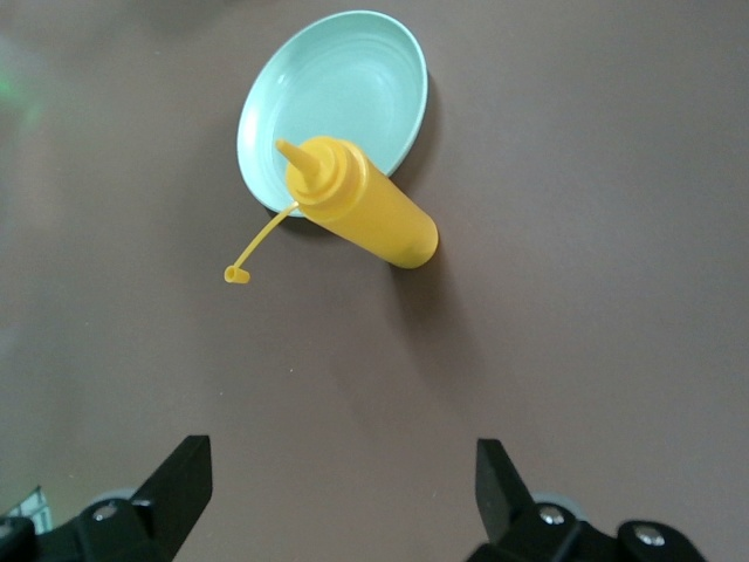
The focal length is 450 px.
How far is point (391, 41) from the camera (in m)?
0.401
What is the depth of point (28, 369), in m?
0.573
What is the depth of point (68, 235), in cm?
59.3
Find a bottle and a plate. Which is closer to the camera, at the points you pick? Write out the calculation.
Bottle: pixel (342, 192), depth ≈ 22.9 cm
Plate: pixel (346, 79), depth ≈ 42.5 cm
Comparison: 22.9 < 42.5
Answer: bottle
